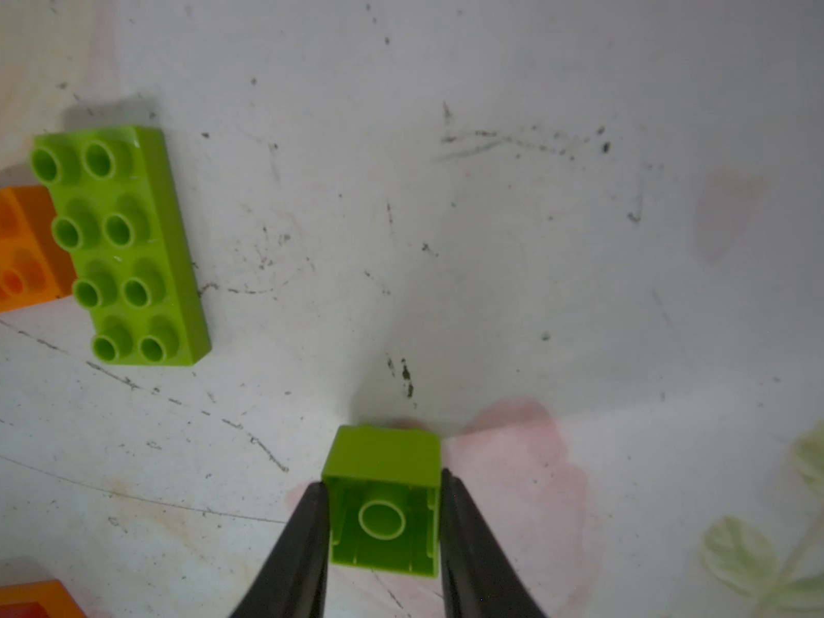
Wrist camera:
Pick the item nearer the photo's left edge: the small green lego @ (x=383, y=502) or the long green brick @ (x=125, y=246)?
a. the small green lego
b. the long green brick
b

Is it accurate to tell a viewer of this photo that the small green lego @ (x=383, y=502) sits on the right side of the long green brick @ (x=125, y=246)?
a. no
b. yes
b

